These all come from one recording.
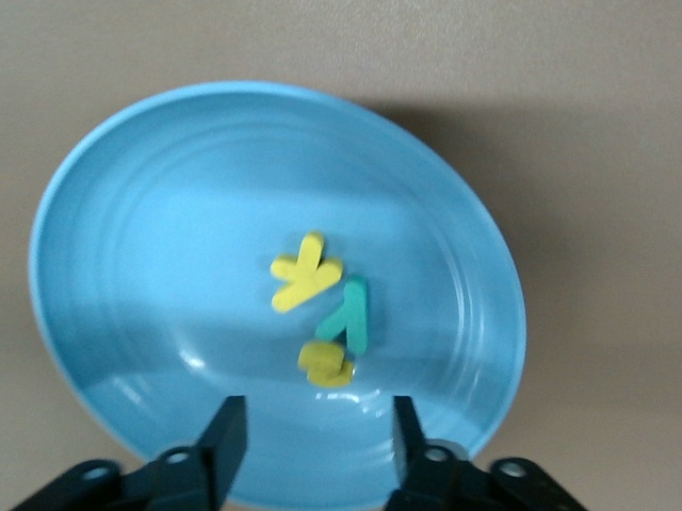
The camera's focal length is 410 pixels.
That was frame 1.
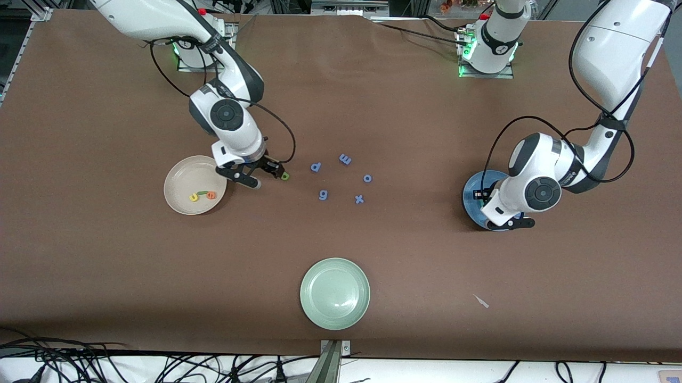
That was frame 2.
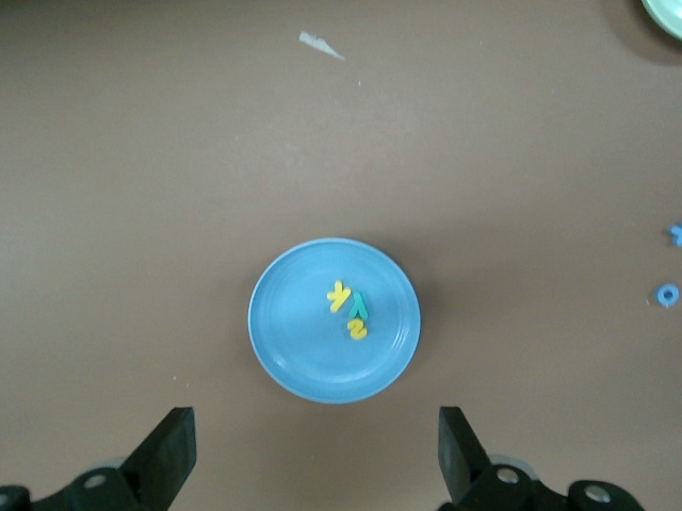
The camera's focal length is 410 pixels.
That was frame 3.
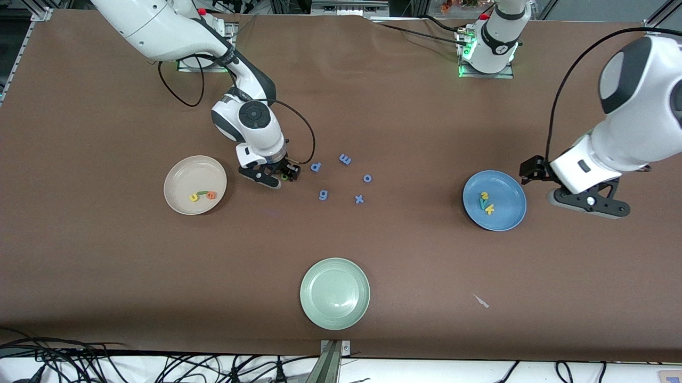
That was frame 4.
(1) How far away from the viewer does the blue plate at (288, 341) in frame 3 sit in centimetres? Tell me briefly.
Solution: Close to 49.5 cm.
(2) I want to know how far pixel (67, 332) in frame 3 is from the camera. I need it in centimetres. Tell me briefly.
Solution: The depth is 50.4 cm.
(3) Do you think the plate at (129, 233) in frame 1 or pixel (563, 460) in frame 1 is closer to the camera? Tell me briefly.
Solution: Closer: the plate at (129, 233) in frame 1
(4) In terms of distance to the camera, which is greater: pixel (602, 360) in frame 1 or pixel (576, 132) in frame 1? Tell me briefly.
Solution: The more distant is pixel (602, 360) in frame 1.
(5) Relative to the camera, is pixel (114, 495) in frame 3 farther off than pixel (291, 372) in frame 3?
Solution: nope
